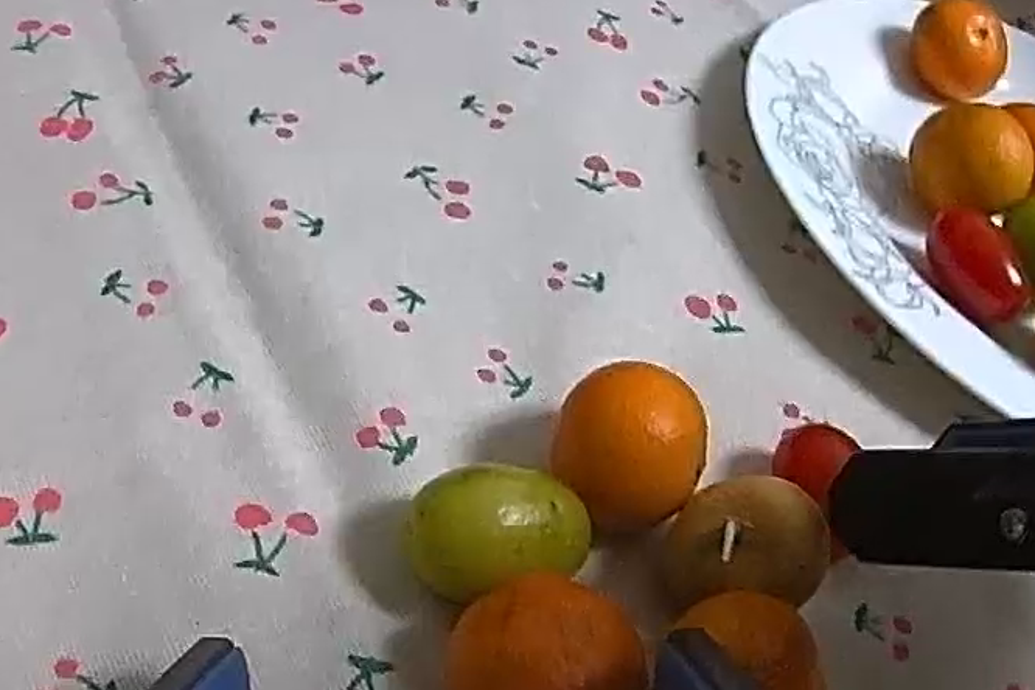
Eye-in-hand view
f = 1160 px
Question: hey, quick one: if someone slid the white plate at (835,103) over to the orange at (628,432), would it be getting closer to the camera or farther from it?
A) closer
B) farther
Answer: A

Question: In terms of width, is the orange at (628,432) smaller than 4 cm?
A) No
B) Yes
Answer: B

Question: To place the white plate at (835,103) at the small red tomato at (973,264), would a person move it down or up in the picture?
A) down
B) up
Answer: A

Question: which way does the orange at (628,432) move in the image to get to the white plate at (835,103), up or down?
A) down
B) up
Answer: B

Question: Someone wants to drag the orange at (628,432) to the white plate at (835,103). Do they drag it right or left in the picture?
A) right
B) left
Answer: A

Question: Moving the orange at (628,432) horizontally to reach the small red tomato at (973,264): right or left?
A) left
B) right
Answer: B

